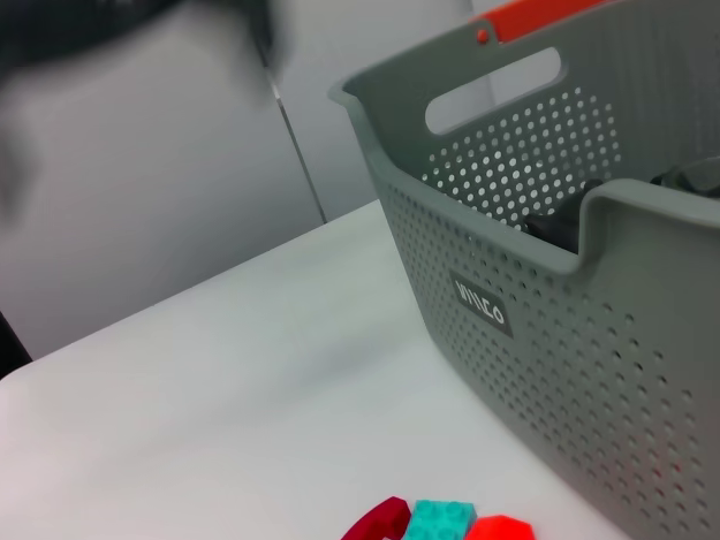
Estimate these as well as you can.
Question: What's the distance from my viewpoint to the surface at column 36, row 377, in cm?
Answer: 66.6 cm, roughly.

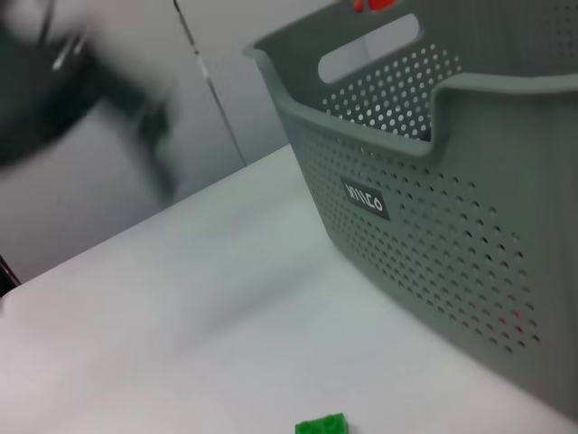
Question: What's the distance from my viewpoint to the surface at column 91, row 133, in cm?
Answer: 78.4 cm, roughly.

